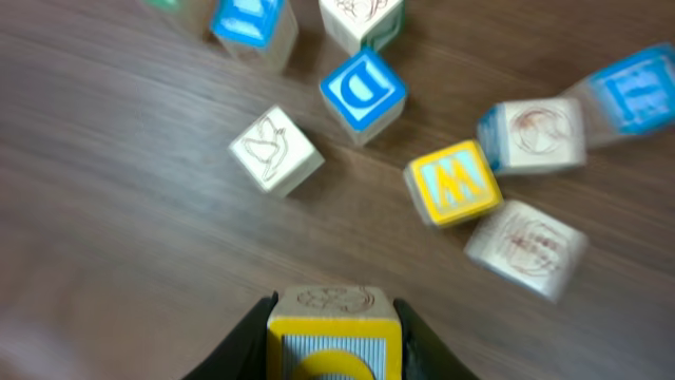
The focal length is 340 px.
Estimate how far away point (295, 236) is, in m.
0.183
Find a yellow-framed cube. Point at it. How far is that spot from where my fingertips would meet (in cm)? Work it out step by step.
Where the fingertips would meet: at (333, 314), depth ≈ 9.5 cm
Yellow-framed cube: at (450, 183), depth ≈ 14.8 cm
Ahead = object depth − fingertip depth = 14.8 − 9.5 = 5.3 cm
Right of the fingertips ≈ 5.1 cm
Down from the fingertips ≈ -3.7 cm
Distance = √(ahead² + right² + down²) = √(5.3² + 5.1² + (-3.7)²) = 8.2 cm
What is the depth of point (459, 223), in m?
0.175
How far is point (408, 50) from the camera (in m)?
0.185
